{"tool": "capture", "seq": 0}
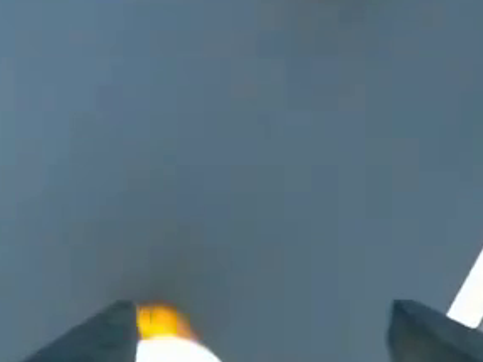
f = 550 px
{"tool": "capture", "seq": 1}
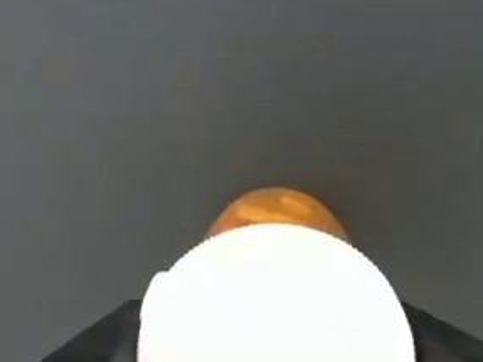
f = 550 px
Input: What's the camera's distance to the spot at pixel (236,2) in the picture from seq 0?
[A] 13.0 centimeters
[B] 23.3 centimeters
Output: B
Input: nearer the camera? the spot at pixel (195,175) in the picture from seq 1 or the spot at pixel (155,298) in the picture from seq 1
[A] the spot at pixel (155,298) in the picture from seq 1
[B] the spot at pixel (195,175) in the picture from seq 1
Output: A
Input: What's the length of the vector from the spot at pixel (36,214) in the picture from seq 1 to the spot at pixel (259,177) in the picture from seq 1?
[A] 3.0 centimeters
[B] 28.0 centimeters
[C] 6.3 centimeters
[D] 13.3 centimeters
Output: C
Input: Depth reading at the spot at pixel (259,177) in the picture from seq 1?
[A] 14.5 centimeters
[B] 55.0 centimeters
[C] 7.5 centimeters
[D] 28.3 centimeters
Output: A
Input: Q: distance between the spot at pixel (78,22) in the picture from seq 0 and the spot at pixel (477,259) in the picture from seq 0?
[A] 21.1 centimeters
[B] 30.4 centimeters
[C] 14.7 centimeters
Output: A
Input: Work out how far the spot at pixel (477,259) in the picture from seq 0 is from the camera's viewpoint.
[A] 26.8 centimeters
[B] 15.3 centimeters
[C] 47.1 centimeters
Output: A
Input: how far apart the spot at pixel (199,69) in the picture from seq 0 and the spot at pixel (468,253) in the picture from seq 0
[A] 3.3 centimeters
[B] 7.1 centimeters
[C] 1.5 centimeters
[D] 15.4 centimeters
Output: D
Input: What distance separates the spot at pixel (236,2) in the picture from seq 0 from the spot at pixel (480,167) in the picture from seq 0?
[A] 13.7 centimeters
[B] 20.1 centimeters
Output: A
